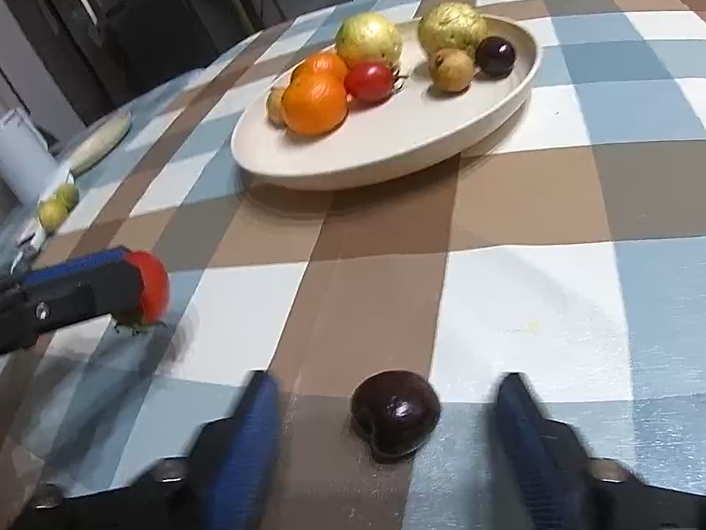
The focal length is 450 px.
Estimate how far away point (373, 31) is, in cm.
28.1
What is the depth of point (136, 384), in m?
0.19
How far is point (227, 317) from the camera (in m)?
0.20
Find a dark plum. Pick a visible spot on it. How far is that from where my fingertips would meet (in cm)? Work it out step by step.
Where the fingertips would meet: pixel (388, 396), depth ≈ 12.9 cm
Dark plum: pixel (395, 413), depth ≈ 12.0 cm
Forward = object depth − fingertip depth = 12.0 − 12.9 = -0.9 cm
Right of the fingertips ≈ 0.2 cm
Down from the fingertips ≈ 0.2 cm
Straight-line distance = √(forward² + right² + down²) = √((-0.9)² + 0.2² + 0.2²) = 0.9 cm
